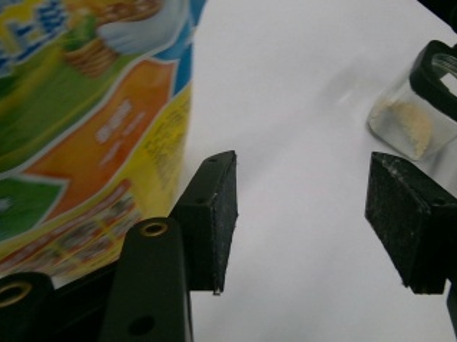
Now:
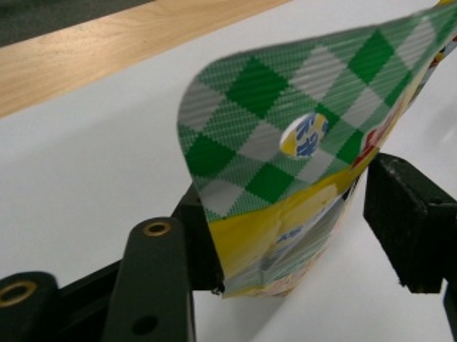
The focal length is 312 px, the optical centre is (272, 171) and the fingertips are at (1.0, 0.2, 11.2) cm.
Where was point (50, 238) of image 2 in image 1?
out of view
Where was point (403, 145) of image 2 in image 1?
[294, 107]
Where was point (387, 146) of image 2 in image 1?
[279, 109]
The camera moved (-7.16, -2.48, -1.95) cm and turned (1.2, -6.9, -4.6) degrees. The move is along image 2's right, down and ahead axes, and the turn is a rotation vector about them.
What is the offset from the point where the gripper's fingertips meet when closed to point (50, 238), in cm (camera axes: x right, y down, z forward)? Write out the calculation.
Same point in image 1: out of view, so can't triangulate
Depth by eye ≈ 19.3 cm
Right of the camera ≈ -13.9 cm
Down from the camera ≈ 4.2 cm
Offset = (right, down, depth) − fingertips = (-13.9, 4.2, 19.3) − (1.0, 0.2, 11.2) = (-14.9, 4.0, 8.1) cm
Is that point where the fingertips would close? no
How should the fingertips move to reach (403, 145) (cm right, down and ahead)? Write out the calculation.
Same point in image 1: (294, 107)
Lens distortion: small
With the camera's turn undone = (294, 107) rotated by (-1.2, 6.9, 4.6) degrees = (337, 116)
Shift in x = 337 − 403 = -66 px
Pixels from centre = 337 − 272 = 65 px
Depth = (focal length × move right − pixels from centre × move ahead) / shift = (312 × (-7.16) − 65 × (-1.95)) / (-66) = (-2233.92 − (-126.75)) / (-66) = -2107.17 / (-66) = 31.9 cm
Right of the camera = (x − centre x) × depth / focal length = (403 − 272) × 31.9 / 312 = 13.4 cm
Down from the camera = (y − centre y) × depth / focal length = (145 − 171) × 31.9 / 312 = -2.7 cm
Offset = (right, down, depth) − fingertips = (13.4, -2.7, 31.9) − (1.0, 0.2, 11.2) = (12.4, -2.9, 20.7) cm
Is that point where the fingertips would close? no
